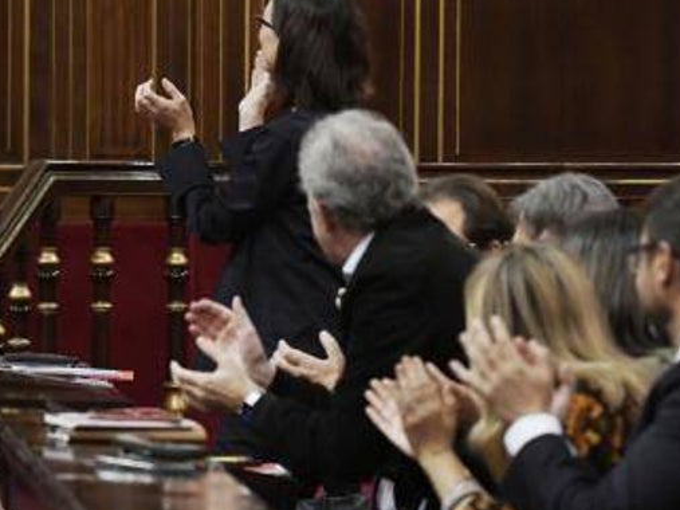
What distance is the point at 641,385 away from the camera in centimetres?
694

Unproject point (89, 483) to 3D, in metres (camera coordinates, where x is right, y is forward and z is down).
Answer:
(-0.26, 6.03, 0.24)

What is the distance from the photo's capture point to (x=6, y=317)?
13.7 meters

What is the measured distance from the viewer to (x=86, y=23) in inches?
608

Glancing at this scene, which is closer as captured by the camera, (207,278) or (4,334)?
(4,334)

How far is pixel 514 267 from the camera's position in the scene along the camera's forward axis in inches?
273

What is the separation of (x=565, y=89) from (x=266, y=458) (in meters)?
6.28

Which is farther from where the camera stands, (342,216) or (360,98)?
(360,98)

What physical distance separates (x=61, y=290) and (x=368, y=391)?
6.11 m

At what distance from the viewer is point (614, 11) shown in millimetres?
15723

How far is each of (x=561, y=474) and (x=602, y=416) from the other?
53 cm

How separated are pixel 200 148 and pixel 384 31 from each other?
186 inches

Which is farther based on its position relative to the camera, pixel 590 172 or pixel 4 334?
pixel 590 172

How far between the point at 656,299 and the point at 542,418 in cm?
19

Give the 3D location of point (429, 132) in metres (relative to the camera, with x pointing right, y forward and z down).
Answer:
(0.24, 15.66, -0.33)

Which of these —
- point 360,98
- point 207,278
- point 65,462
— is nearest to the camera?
point 65,462

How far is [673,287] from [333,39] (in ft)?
13.7

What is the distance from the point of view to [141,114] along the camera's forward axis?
15.3 meters

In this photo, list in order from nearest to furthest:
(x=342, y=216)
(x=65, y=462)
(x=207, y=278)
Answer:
(x=65, y=462) → (x=342, y=216) → (x=207, y=278)

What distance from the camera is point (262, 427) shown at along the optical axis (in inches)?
337

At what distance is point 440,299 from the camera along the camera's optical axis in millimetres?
8396

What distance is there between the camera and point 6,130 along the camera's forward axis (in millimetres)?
15367

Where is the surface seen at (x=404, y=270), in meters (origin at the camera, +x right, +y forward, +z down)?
(0.09, 8.37, 0.02)
